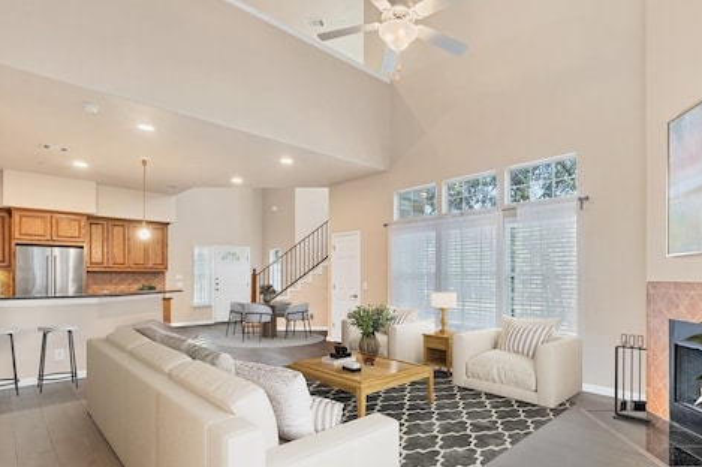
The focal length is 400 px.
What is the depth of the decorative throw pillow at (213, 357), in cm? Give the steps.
Edge pixels: (185, 347), (235, 367)
Real span ≈ 31.1 cm
Apparent span = √((235 − 185)² + (367 − 347)²) = 54 px
Depth = focal length × real span ÷ apparent span = 400 × 31.1 ÷ 54 = 230.4 cm
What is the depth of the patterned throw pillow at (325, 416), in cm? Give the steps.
Edge pixels: (320, 396), (320, 432)
Real span ≈ 20.3 cm
Apparent span = 432 − 396 = 36 px
Depth = focal length × real span ÷ apparent span = 400 × 20.3 ÷ 36 = 225.6 cm
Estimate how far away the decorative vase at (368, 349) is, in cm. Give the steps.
Edge pixels: (368, 334), (368, 365)
Real span ≈ 33.6 cm
Apparent span = 365 − 334 = 31 px
Depth = focal length × real span ÷ apparent span = 400 × 33.6 ÷ 31 = 433.5 cm
